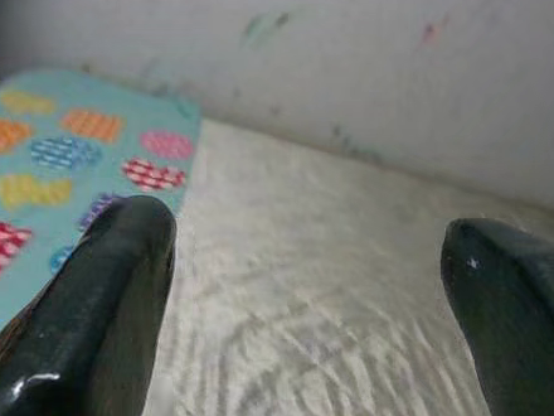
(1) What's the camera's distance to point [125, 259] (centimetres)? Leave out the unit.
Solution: 7.6
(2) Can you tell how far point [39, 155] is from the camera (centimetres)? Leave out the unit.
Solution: 87.8
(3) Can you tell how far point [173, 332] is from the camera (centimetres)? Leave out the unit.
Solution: 62.6
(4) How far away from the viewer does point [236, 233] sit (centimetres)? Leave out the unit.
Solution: 86.1
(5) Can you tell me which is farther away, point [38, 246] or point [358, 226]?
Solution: point [358, 226]
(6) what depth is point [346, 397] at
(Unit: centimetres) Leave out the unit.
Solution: 61.6
